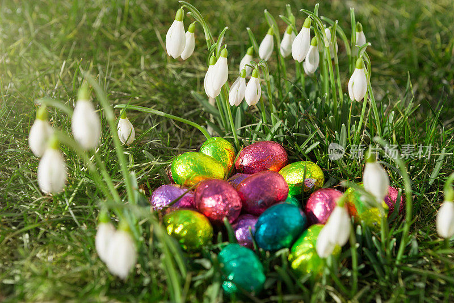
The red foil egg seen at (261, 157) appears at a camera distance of 417 millimetres.
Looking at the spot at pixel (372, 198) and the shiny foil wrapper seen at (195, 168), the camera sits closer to the spot at pixel (372, 198).
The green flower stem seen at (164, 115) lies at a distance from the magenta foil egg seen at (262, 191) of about 86 millimetres.
